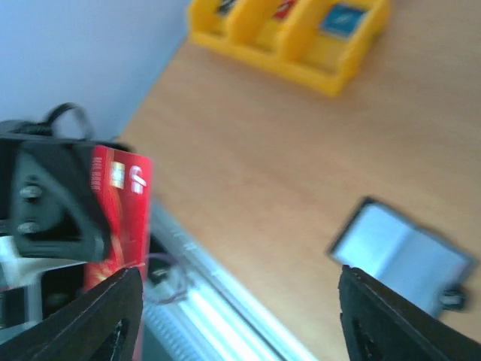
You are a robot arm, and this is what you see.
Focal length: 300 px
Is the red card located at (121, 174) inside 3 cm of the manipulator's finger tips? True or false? False.
